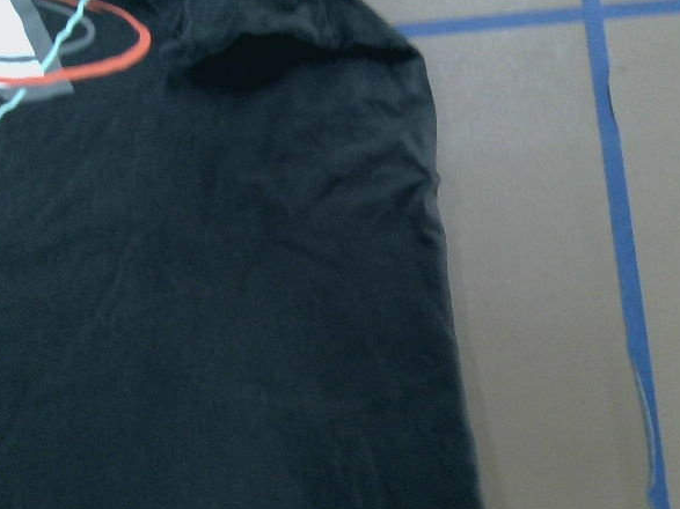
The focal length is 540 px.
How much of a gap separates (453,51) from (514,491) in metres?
0.234

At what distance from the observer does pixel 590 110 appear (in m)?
0.285

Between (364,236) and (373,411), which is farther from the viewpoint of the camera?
(364,236)

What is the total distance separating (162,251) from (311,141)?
0.103 meters

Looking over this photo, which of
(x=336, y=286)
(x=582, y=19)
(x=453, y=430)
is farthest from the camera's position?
(x=582, y=19)

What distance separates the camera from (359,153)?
0.295 meters

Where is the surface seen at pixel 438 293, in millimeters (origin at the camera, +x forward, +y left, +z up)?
(269, -50, -20)

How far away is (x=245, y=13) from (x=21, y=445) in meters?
0.266

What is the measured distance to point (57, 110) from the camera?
12.94 inches

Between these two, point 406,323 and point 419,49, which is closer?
point 406,323

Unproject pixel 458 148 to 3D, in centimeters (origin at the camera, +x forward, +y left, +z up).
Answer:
(29.1, -6.4, 5.8)

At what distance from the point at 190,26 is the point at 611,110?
0.782 feet

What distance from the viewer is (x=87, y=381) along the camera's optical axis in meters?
0.284

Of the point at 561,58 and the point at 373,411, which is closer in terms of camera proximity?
the point at 373,411

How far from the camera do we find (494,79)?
0.976ft

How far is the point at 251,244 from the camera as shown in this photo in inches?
11.45

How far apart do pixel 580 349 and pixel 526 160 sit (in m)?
0.101

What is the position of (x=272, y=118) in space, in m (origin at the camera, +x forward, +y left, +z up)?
(0.308, 0.038, 0.078)

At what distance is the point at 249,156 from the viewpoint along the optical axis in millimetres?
304

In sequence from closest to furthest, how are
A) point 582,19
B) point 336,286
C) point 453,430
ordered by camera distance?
point 453,430
point 336,286
point 582,19

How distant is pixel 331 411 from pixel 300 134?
15.2 centimetres

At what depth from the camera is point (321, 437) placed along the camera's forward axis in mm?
259

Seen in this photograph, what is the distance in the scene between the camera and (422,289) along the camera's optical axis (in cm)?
27.1
